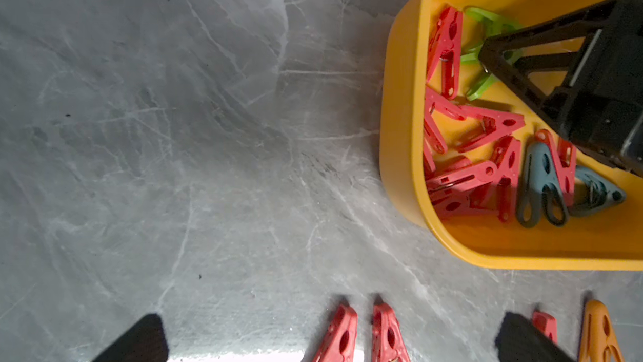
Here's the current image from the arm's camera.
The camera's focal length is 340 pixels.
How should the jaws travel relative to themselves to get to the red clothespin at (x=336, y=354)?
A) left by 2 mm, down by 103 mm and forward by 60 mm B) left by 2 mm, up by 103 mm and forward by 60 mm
A)

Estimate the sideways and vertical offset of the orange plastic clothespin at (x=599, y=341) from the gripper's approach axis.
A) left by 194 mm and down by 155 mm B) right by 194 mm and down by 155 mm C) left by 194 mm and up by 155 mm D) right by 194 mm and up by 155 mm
B)

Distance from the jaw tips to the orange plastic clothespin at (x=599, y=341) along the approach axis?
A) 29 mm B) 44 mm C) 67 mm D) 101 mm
D)

